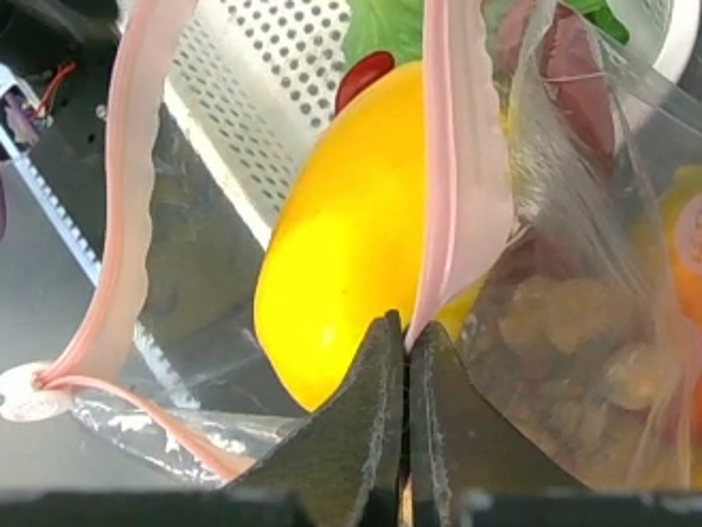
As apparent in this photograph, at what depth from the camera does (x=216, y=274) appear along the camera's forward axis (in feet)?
1.723

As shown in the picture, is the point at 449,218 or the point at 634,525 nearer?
the point at 634,525

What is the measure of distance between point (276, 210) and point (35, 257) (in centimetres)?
24.7

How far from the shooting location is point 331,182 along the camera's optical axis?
20.5cm

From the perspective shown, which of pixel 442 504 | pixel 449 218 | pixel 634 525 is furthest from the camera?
pixel 449 218

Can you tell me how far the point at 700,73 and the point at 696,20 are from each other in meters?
0.086

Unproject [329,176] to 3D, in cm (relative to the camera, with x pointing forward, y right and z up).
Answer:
(20.6, -0.5, 2.2)

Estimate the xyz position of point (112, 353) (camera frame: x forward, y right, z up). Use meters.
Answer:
(0.204, -0.056, -0.021)

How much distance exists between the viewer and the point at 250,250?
20.36 inches

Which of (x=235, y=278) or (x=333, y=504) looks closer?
(x=333, y=504)

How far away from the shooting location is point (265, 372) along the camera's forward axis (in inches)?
19.62

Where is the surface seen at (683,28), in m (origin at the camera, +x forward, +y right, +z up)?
(0.335, 0.139, 0.098)

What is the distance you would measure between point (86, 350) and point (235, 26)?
0.386 meters

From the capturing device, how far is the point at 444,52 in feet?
0.482

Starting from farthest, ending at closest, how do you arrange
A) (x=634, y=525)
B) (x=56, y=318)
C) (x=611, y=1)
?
(x=56, y=318)
(x=611, y=1)
(x=634, y=525)

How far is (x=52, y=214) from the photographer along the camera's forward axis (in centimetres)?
59.4

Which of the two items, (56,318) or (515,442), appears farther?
(56,318)

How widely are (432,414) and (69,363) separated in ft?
0.403

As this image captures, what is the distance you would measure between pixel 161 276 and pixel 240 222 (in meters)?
0.064

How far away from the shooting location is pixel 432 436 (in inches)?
3.69

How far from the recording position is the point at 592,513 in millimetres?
34

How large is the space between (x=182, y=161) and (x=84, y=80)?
0.114 metres

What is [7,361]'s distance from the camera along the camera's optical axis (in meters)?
0.590
